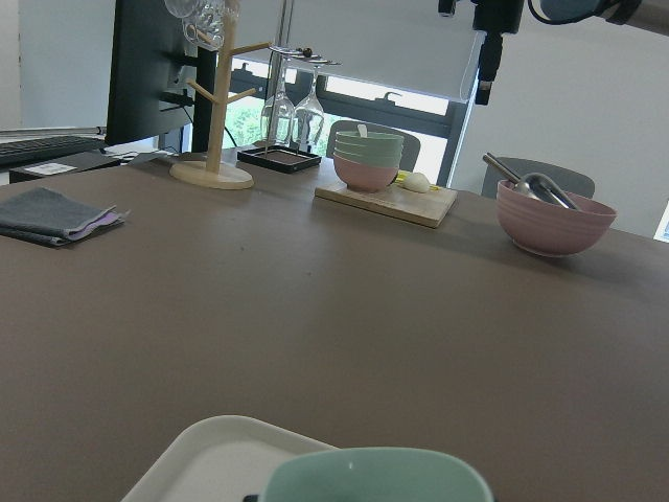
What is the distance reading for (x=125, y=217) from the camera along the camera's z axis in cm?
61.7

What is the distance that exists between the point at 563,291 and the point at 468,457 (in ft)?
1.397

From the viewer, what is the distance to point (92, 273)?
0.464 m

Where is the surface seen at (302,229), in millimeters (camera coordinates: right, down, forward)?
(-47, -36, 712)

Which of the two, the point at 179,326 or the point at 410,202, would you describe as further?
the point at 410,202

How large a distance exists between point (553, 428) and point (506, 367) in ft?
0.263

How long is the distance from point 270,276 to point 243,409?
0.224m

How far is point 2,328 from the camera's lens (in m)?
0.358

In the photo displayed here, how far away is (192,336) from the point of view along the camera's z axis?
39.8cm

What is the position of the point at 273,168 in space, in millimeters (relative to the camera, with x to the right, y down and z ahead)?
(-133, -184, 1051)

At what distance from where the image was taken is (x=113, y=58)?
2.603 feet

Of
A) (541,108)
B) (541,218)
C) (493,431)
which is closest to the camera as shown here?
(493,431)

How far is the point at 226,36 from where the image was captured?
781mm

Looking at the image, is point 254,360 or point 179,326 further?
point 179,326

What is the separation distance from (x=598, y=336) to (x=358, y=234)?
345 millimetres

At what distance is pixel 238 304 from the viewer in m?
0.462

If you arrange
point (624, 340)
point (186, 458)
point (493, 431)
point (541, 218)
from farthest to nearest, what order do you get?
point (541, 218) > point (624, 340) > point (493, 431) > point (186, 458)

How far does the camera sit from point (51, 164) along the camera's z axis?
2.921 feet

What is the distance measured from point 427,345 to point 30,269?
0.375 meters

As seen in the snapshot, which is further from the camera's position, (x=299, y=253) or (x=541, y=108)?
(x=541, y=108)

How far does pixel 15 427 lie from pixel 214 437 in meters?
0.112

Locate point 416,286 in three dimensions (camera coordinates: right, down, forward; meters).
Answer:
(0.099, 0.039, 0.592)

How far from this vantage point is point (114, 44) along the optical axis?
2.575ft
